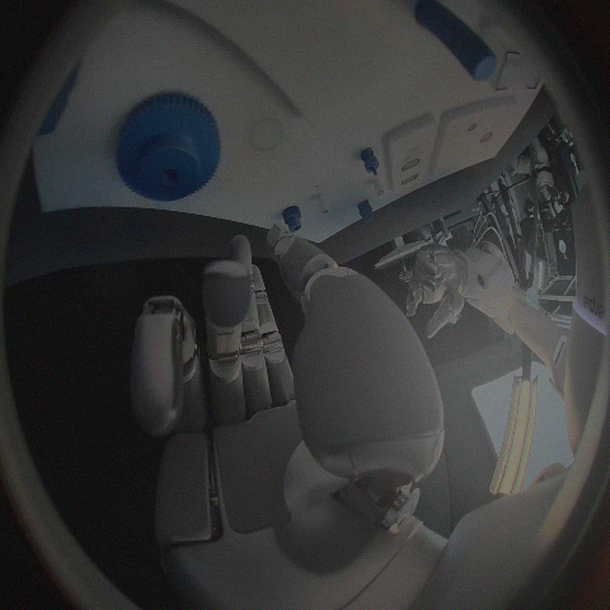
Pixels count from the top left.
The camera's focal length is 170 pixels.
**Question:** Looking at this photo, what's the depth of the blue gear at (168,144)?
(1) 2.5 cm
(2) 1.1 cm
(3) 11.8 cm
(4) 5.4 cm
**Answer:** (4)

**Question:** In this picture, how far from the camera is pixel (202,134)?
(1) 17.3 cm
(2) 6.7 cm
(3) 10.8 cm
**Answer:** (2)

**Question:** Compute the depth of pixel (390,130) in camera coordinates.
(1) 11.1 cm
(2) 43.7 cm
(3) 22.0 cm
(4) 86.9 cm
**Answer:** (1)

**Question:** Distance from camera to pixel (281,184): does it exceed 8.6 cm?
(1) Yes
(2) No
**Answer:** (1)

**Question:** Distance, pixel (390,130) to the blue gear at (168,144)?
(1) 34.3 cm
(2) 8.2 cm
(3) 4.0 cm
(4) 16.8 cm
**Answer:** (4)

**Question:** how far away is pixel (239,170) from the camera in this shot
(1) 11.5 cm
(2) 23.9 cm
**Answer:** (1)

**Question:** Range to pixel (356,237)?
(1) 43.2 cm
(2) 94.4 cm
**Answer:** (1)

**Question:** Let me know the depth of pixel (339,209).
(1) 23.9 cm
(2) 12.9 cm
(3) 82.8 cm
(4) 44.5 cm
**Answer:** (1)

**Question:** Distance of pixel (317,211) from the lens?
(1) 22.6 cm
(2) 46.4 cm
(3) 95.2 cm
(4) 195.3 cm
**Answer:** (1)

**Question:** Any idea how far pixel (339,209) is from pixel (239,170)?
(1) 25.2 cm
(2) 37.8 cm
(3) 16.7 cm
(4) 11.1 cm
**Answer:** (3)

